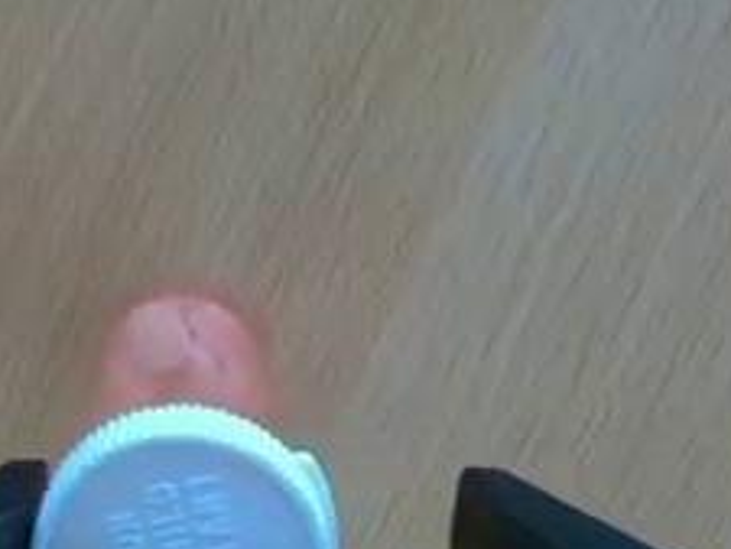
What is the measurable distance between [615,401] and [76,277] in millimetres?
80

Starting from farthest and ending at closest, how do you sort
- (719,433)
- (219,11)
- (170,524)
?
1. (719,433)
2. (219,11)
3. (170,524)

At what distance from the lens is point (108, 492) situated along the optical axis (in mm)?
86

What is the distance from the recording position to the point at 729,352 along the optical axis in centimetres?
16.1

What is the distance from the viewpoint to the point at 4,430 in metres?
0.15

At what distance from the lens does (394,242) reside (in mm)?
151

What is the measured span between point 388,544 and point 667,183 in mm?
65

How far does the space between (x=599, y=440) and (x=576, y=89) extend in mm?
51

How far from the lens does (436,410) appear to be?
0.16m

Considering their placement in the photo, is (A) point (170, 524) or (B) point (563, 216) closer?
(A) point (170, 524)

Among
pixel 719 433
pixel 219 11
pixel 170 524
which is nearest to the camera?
pixel 170 524

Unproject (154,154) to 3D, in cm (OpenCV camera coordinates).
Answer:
(-2.9, -1.7, 14.3)

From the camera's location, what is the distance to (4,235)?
143 millimetres

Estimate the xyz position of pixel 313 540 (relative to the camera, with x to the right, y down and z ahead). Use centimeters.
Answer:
(-0.5, 2.3, 8.9)

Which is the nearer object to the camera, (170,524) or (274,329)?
(170,524)

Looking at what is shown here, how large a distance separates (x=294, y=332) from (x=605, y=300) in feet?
0.14

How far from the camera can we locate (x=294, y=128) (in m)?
0.14

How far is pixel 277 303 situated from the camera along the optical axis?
15.0 centimetres

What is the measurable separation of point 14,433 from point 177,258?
3.6 cm

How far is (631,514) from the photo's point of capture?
0.541 ft

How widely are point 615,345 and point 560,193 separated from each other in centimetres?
2.4

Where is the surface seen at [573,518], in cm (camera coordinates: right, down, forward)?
(1.7, 2.1, 9.3)
